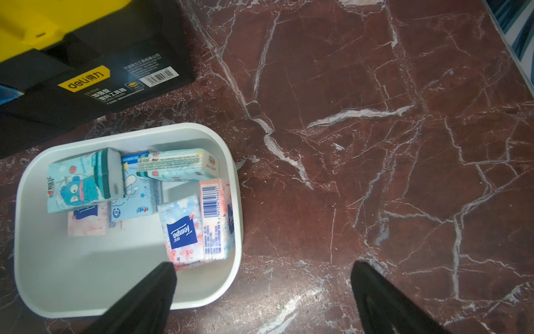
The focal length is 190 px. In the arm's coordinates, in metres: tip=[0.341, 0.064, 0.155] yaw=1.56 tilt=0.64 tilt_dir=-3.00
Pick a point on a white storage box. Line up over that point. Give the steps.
White storage box: at (75, 275)
Where the gripper would land: (276, 227)
Offset right in the picture ≈ -0.251 m
Offset up in the picture ≈ -0.057 m
Picture right, in the arm's axes = (cos(yaw), sin(yaw)) = (cos(1.56), sin(1.56)) = (0.011, 1.000)
Picture up, in the arm's axes = (-sin(yaw), cos(yaw)) = (-1.000, 0.011)
Move = offset right × picture right + offset up × picture up = -0.251 × (0.011, 1.000) + (-0.057) × (-1.000, 0.011) = (0.054, -0.252) m
New position = tip + move = (0.341, 0.064) + (0.054, -0.252) = (0.395, -0.188) m
Distance to move = √(0.054² + (-0.252)²) = 0.258 m
Lined up before moving (within 0.02 m)? 0.258 ≥ 0.02, so no
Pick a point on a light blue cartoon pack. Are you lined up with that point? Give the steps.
Light blue cartoon pack: at (141, 199)
Where the gripper would land: (276, 227)
Offset right in the picture ≈ -0.160 m
Offset up in the picture ≈ 0.031 m
Picture right, in the arm's axes = (cos(yaw), sin(yaw)) = (cos(1.56), sin(1.56)) = (0.011, 1.000)
Picture up, in the arm's axes = (-sin(yaw), cos(yaw)) = (-1.000, 0.011)
Move = offset right × picture right + offset up × picture up = -0.160 × (0.011, 1.000) + 0.031 × (-1.000, 0.011) = (-0.033, -0.160) m
New position = tip + move = (0.341, 0.064) + (-0.033, -0.160) = (0.308, -0.096) m
Distance to move = √((-0.033)² + (-0.160)²) = 0.163 m
Lined up (within 0.02 m)? 0.163 ≥ 0.02, so no
